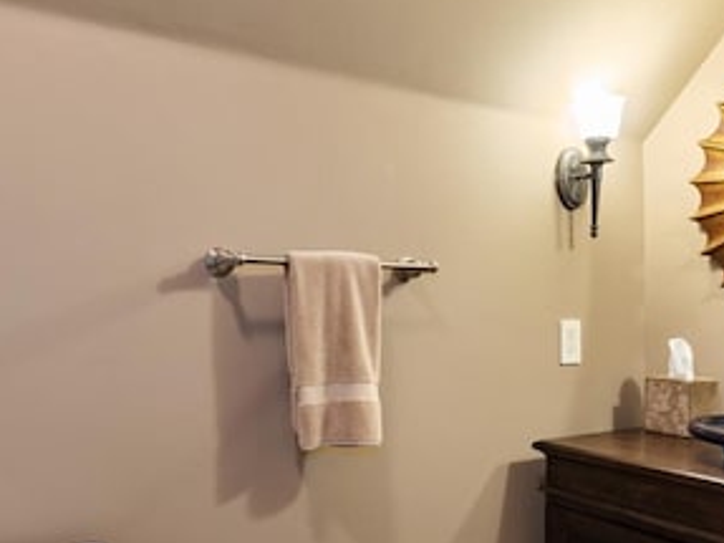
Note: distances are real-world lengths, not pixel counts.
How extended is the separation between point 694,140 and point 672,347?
0.61 metres

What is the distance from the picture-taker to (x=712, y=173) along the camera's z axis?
1.81m

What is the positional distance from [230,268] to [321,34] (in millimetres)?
560

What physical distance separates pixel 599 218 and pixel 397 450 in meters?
0.94

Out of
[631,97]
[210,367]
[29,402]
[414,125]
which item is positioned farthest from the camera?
[631,97]

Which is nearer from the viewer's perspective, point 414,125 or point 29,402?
point 29,402

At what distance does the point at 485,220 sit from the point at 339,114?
49 centimetres

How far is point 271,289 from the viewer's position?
134cm

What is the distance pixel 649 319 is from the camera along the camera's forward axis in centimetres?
197

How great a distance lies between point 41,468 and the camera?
107 centimetres

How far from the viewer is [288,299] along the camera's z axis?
1.28 m

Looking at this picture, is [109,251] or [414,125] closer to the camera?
[109,251]

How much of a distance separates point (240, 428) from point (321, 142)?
67 centimetres

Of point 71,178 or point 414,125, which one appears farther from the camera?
point 414,125

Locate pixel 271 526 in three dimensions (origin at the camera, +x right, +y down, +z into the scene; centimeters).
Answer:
(-21, 57, 131)

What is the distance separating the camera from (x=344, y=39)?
143cm

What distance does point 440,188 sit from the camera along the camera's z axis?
1610 millimetres

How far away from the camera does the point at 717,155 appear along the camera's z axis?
1.81 metres

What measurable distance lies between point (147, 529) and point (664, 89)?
181cm

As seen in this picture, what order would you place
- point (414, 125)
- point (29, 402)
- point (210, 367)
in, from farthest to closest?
point (414, 125) > point (210, 367) > point (29, 402)

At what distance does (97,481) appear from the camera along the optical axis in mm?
1122

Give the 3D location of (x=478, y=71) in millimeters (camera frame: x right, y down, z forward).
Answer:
(282, -495, 1621)

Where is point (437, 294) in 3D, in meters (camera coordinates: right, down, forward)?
(0.18, 0.06, 1.59)
